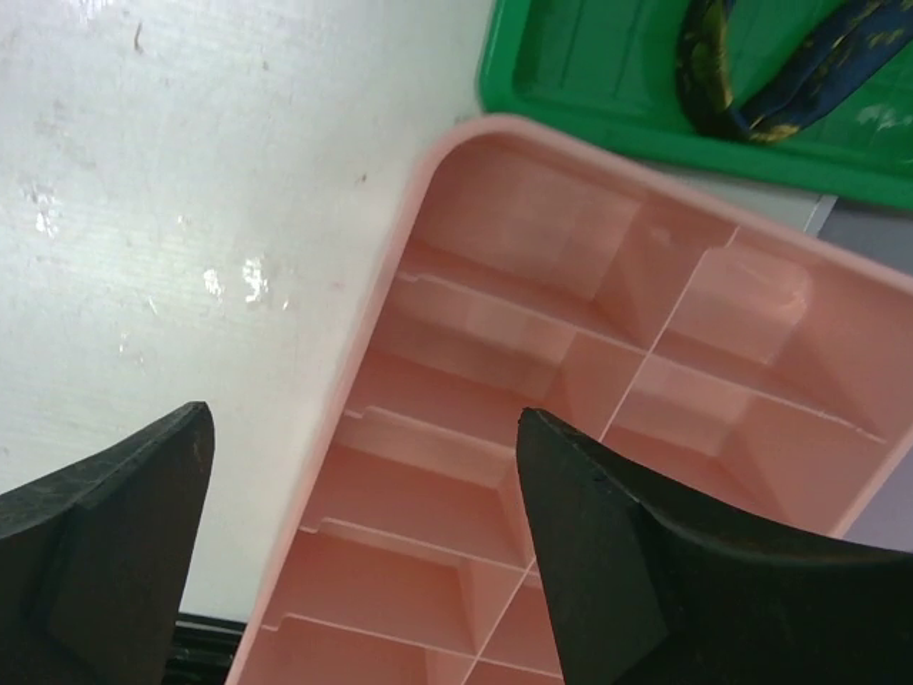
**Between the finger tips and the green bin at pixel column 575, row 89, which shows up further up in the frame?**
the green bin at pixel column 575, row 89

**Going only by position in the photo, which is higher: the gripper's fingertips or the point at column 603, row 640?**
the gripper's fingertips

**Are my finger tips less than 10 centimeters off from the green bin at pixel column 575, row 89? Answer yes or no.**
no

